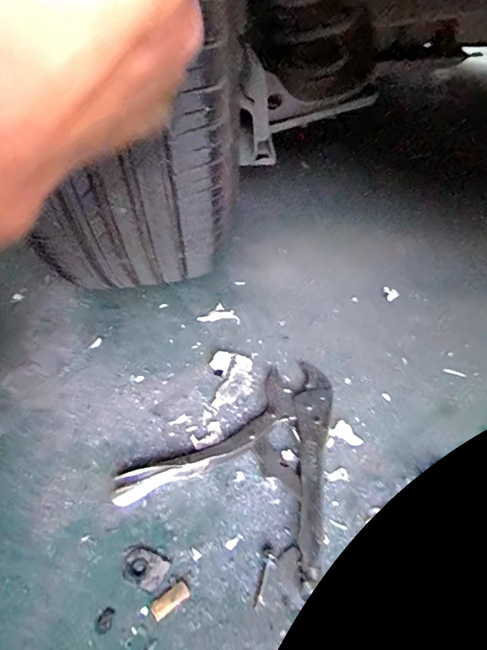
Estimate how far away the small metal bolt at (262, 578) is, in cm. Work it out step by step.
Opposite edges: (267, 542), (256, 607)
True span ≈ 4.6 cm
Span in pixels = √((267 - 256)² + (607 - 542)²) = 66 px
Focal length ≈ 420 px
Distance from the camera = focal length × true span / span in pixels = 420 × 4.6 / 66 = 29.3 cm
